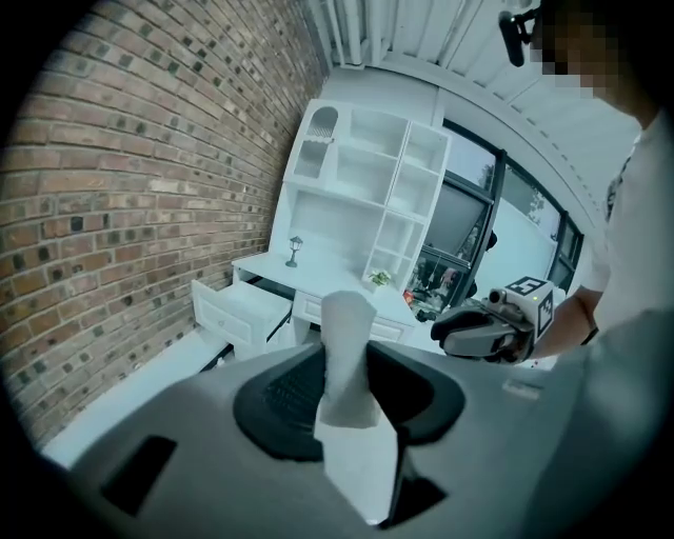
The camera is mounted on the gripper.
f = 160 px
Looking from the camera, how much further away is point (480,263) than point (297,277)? Around 0.658 meters.
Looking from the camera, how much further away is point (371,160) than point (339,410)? Around 0.873 meters.
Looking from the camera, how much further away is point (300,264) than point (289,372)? Around 0.977 meters.
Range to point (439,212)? Around 1.473 meters.
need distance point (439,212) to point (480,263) Around 0.800 meters.
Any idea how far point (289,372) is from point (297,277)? Around 0.797 meters.
